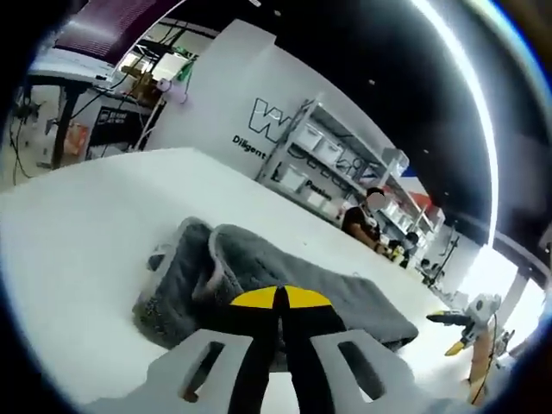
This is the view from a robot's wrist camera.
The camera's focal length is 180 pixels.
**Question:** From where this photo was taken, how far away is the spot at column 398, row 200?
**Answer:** 3515 mm

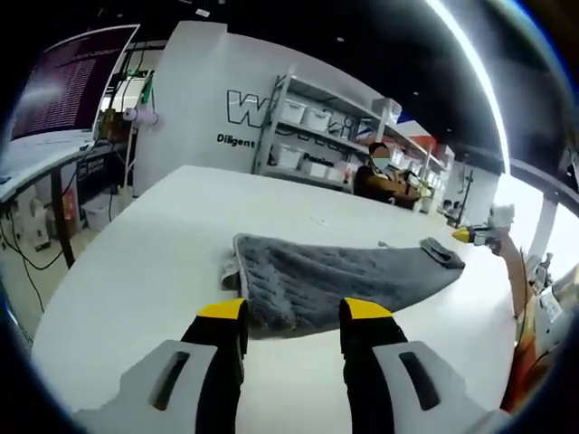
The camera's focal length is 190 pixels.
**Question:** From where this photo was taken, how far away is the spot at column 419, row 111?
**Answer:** 2975 mm

